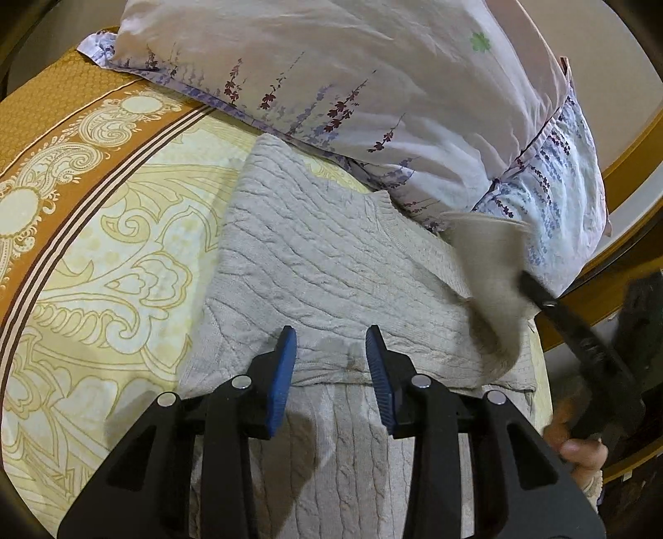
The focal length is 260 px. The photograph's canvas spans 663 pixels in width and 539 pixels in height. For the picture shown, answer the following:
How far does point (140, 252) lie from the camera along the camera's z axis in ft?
0.336

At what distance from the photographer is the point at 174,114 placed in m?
0.162

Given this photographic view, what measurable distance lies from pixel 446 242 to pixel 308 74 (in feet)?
0.888

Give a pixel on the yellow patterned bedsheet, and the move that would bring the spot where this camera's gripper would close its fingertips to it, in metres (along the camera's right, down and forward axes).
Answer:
(124, 257), offset (-0.101, -0.040, -0.035)

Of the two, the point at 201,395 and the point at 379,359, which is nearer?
the point at 201,395

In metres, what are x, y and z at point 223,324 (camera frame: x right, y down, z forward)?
(-0.043, 0.023, 0.096)

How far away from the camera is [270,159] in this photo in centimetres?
15.1

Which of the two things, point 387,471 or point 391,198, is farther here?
point 391,198

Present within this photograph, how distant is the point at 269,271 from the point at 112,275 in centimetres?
8.2

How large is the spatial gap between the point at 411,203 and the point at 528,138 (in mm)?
204

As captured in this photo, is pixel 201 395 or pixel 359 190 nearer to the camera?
pixel 201 395

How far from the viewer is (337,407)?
0.116m

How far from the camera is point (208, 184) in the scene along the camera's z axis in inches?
5.95

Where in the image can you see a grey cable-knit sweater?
(314, 265)

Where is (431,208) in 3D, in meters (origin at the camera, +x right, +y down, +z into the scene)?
(0.120, -0.072, 0.282)

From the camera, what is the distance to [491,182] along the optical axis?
0.988 feet

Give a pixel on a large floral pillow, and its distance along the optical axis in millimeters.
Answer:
[331,83], 173 millimeters

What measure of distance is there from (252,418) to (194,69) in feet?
0.866

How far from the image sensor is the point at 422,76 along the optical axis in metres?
0.166

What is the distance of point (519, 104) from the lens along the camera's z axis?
181 mm
